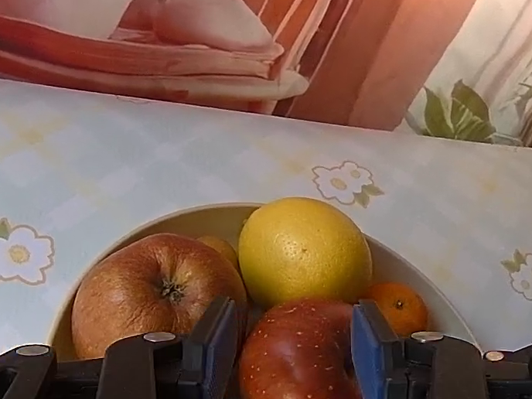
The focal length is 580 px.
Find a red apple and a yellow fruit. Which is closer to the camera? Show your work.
Red apple: at (158, 284), depth ≈ 18.7 cm
Yellow fruit: at (300, 250), depth ≈ 23.0 cm
Comparison: 18.7 < 23.0
Answer: red apple
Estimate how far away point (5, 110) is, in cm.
29.6
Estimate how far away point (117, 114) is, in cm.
32.8
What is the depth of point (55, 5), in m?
0.370
